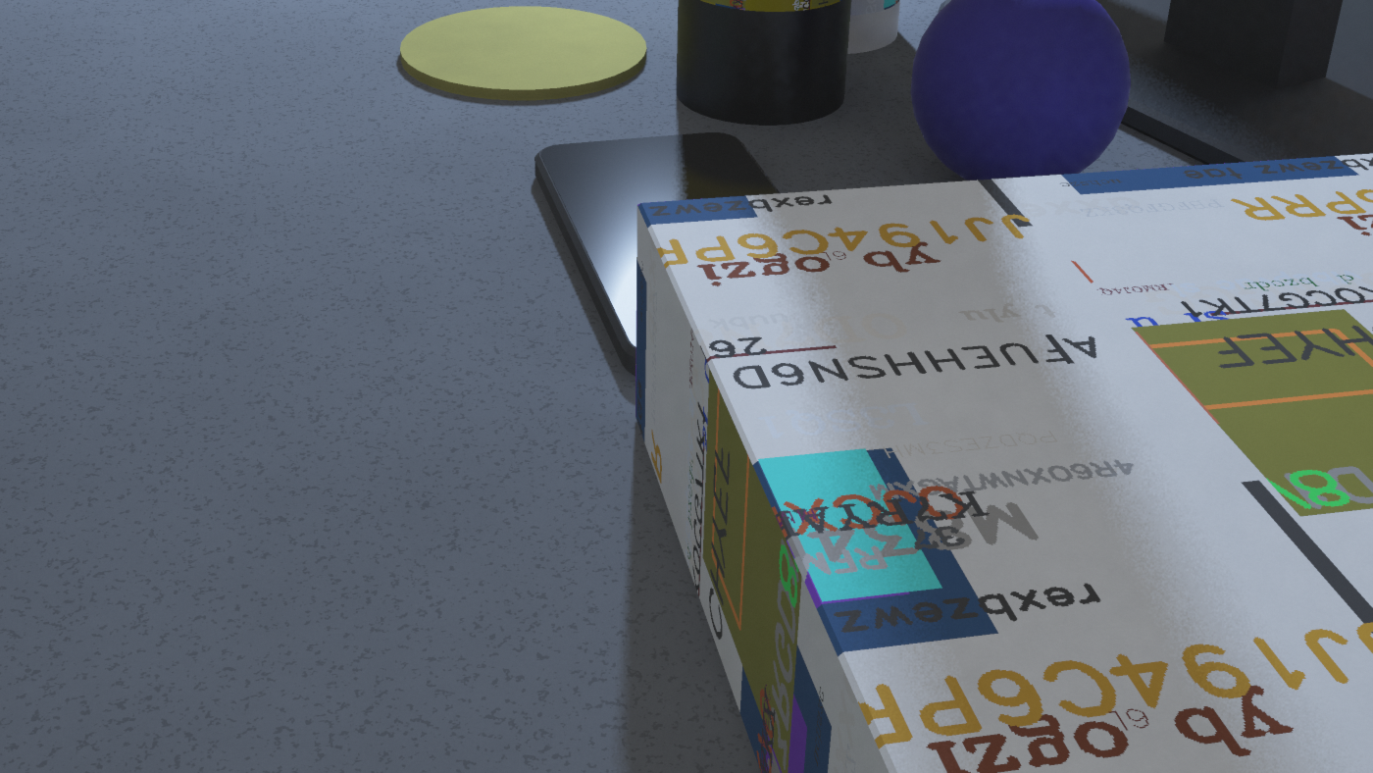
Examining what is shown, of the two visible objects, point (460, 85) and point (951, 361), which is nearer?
point (951, 361)

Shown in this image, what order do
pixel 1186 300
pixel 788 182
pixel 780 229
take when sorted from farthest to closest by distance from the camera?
pixel 788 182
pixel 780 229
pixel 1186 300

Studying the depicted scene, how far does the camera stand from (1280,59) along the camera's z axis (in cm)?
59.3

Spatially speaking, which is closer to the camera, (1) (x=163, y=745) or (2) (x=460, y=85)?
(1) (x=163, y=745)

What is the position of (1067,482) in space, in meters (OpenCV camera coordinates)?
(0.065, 0.016, 0.294)

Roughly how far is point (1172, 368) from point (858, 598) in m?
0.100

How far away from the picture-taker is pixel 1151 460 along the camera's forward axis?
30.1 centimetres

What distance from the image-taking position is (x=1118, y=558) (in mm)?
275

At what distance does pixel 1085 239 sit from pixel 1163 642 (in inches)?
5.52

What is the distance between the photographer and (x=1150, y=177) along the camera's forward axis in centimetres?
40.8

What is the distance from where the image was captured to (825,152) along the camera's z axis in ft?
1.855

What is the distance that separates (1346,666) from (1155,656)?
2.8cm

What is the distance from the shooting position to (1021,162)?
0.510m

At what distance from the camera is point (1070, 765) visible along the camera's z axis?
0.768 ft

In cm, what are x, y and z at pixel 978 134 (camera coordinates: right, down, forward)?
(8.7, -7.5, 50.8)

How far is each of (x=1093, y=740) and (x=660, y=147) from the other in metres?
0.337

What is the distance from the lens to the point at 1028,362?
330mm

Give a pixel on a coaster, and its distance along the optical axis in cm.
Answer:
(523, 53), 62.8 cm
